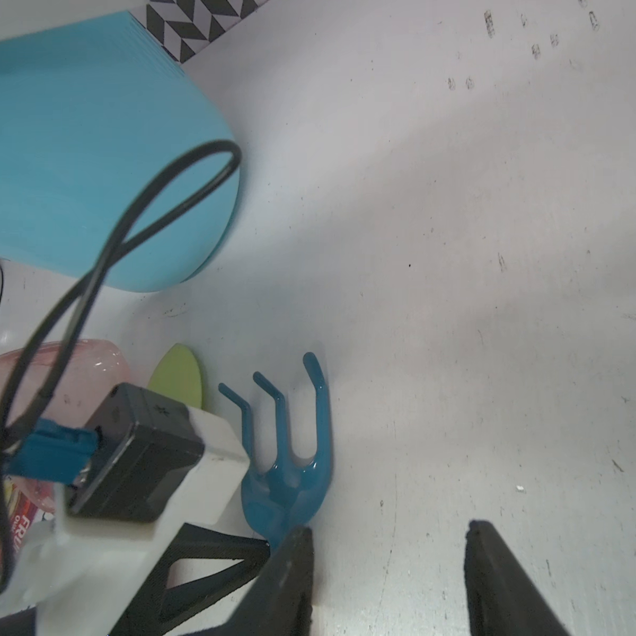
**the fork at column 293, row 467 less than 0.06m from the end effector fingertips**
nope

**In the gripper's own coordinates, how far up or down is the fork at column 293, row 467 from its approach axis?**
down 0.078m

